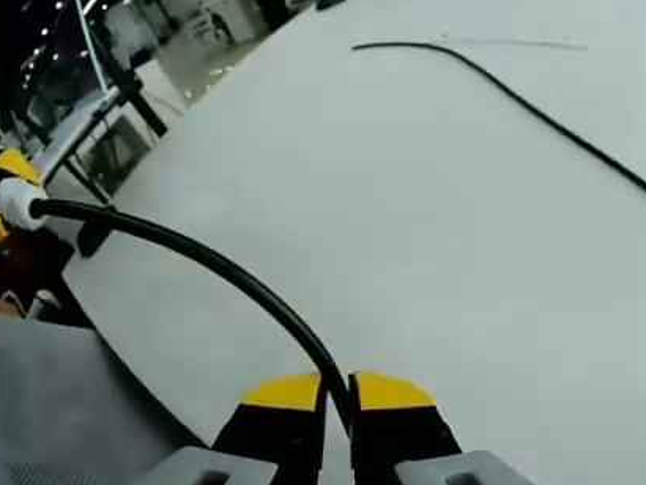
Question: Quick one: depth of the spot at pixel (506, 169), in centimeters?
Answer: About 25.1 cm.

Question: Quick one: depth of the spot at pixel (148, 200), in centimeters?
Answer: About 46.7 cm.

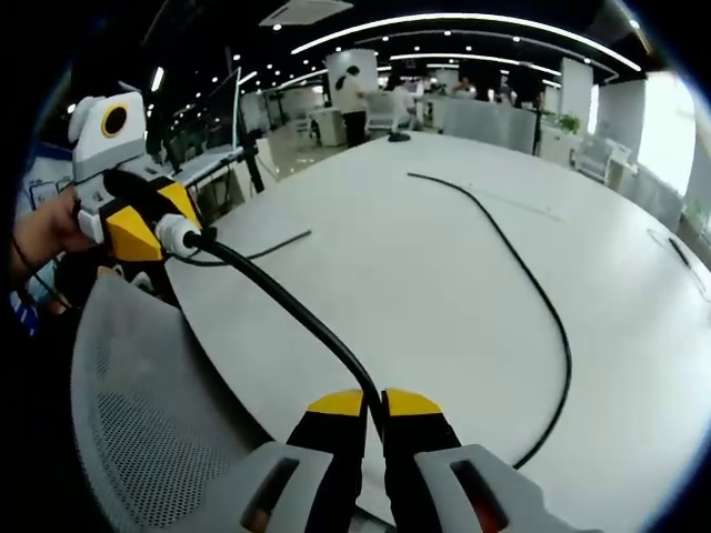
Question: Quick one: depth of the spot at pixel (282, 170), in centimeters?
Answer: About 314.4 cm.

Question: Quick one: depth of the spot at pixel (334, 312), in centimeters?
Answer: About 27.8 cm.

